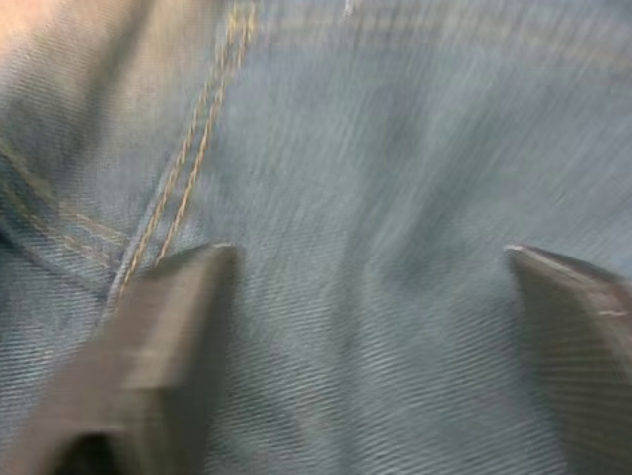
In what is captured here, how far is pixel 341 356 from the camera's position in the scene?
0.111m

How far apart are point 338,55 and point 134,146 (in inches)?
2.48

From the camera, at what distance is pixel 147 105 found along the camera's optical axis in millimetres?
149

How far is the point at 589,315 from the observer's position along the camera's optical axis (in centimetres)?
6.7

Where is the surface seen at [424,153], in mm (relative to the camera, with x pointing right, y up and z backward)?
(28, 22, -134)

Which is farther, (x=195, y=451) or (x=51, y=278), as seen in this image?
(x=51, y=278)

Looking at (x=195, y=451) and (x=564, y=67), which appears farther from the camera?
(x=564, y=67)

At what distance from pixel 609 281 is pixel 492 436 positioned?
4.0 centimetres

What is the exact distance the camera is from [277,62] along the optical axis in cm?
15.6

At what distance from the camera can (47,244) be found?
12.1 cm

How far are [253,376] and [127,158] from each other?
0.067 meters

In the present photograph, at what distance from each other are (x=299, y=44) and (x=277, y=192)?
0.171ft

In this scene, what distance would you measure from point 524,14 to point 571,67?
0.024 m

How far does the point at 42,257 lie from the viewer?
0.119 metres

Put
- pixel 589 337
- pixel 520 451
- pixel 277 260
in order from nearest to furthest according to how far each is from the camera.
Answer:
pixel 589 337 < pixel 520 451 < pixel 277 260

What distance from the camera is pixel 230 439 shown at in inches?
4.11

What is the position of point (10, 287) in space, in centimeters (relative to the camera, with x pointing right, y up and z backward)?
(-6.5, -1.0, -11.5)

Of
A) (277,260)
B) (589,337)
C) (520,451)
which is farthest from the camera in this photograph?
(277,260)

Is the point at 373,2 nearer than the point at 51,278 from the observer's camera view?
No

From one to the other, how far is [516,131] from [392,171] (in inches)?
1.36

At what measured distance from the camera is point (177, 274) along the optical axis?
76 mm

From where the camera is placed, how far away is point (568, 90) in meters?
0.137

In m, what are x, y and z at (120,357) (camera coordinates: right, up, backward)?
(-0.023, -0.014, -0.062)
